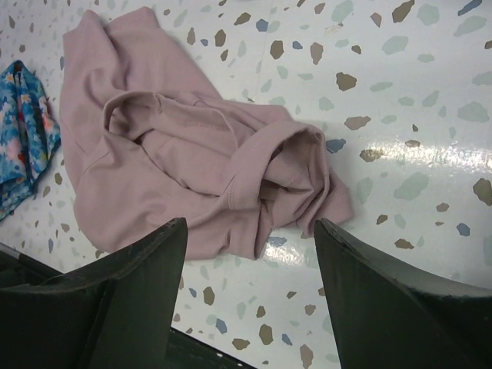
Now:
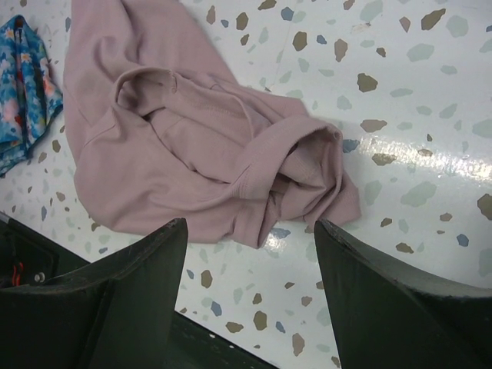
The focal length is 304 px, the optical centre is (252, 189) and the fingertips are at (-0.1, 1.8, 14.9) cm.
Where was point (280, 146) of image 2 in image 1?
[262, 152]
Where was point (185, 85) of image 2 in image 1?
[169, 105]
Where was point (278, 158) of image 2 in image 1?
[261, 164]
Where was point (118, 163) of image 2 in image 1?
[114, 188]
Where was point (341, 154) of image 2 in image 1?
[326, 154]
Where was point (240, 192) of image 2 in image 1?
[229, 203]
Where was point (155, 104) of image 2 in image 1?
[144, 127]
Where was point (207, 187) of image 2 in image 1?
[201, 203]
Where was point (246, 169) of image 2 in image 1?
[232, 179]
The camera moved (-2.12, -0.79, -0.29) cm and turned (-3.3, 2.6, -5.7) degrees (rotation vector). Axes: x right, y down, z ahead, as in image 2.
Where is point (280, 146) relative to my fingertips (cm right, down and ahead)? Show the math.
Same point in image 1: (262, 152)
Lens distortion: small
Corrected for the turn = (262, 152) rotated by (3.3, -2.6, 5.7) degrees = (253, 135)
Shift in x = 253 − 280 = -27 px
Pixels from centre = 253 − 252 = 1 px
Depth = (focal length × move right − pixels from centre × move ahead) / shift = (304 × (-2.12) − 1 × (-0.29)) / (-27) = (-644.48 − (-0.29)) / (-27) = -644.19 / (-27) = 23.9 cm
Right of the camera = (x − centre x) × depth / focal length = (280 − 252) × 23.9 / 304 = 2.2 cm
Down from the camera = (y − centre y) × depth / focal length = (146 − 189) × 23.9 / 304 = -3.4 cm
Offset = (right, down, depth) − fingertips = (2.2, -3.4, 23.9) − (-0.1, 1.8, 14.9) = (2.3, -5.2, 9.0) cm
Between the fingers? no
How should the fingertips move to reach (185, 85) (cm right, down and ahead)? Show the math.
Same point in image 1: (169, 105)
Lens distortion: small
Corrected for the turn = (169, 105) rotated by (3.3, -2.6, 5.7) degrees = (162, 76)
Shift in x = 162 − 185 = -23 px
Pixels from centre = 162 − 252 = -90 px
Depth = (focal length × move right − pixels from centre × move ahead) / shift = (304 × (-2.12) − (-90) × (-0.29)) / (-23) = (-644.48 − 26.1) / (-23) = -670.58 / (-23) = 29.2 cm
Right of the camera = (x − centre x) × depth / focal length = (185 − 252) × 29.2 / 304 = -6.4 cm
Down from the camera = (y − centre y) × depth / focal length = (85 − 189) × 29.2 / 304 = -10.0 cm
Offset = (right, down, depth) − fingertips = (-6.4, -10.0, 29.2) − (-0.1, 1.8, 14.9) = (-6.3, -11.8, 14.3) cm
Between the fingers? no
